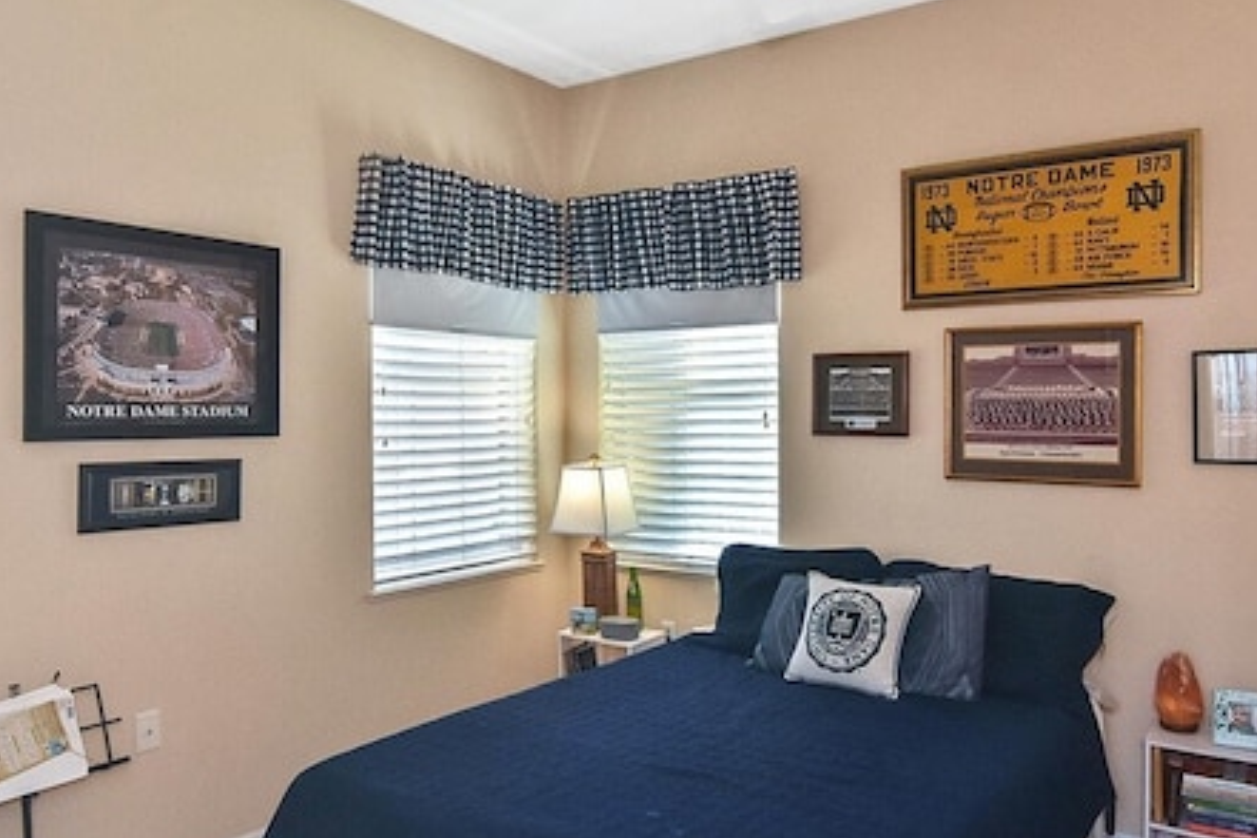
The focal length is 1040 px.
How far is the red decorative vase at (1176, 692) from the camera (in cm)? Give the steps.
Opposite edges: (1179, 650), (1179, 733)
Physical span ≈ 25.0 cm
Span in pixels = 733 - 650 = 83 px
Distance from the camera = focal length × physical span / span in pixels = 1040 × 25.0 / 83 = 313.3 cm
